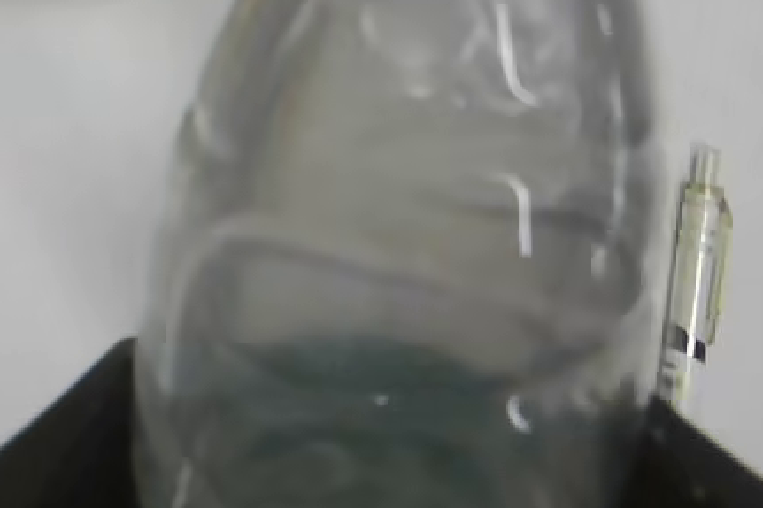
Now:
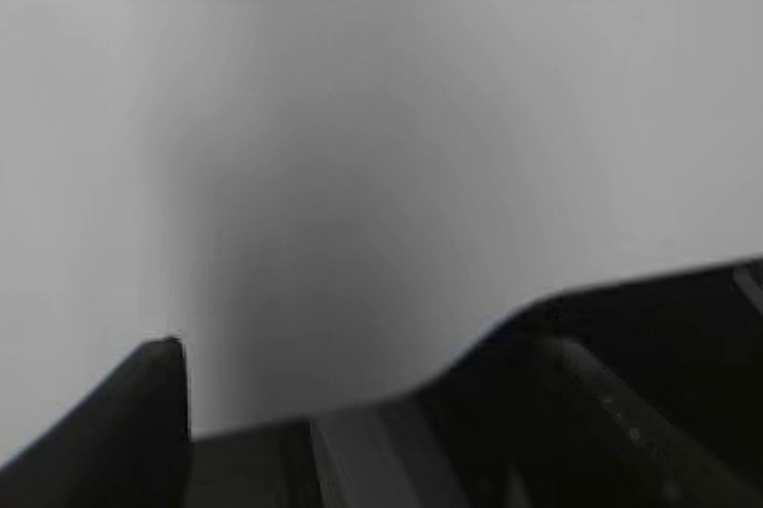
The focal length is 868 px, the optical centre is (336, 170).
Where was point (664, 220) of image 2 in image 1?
out of view
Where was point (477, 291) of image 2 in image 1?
out of view
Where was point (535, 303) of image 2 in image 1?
out of view
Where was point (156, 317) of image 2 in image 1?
out of view
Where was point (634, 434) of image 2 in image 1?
on the gripper
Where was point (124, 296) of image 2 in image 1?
out of view
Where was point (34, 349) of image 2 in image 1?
out of view
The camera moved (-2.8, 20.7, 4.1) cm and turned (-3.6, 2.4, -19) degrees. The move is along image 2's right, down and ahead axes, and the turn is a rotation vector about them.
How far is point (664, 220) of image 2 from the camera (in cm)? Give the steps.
Match in image 1: out of view, so can't triangulate
Depth by eye ≈ 25.8 cm
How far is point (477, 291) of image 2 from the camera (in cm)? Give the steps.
Match in image 1: out of view, so can't triangulate
Depth by eye ≈ 25.5 cm
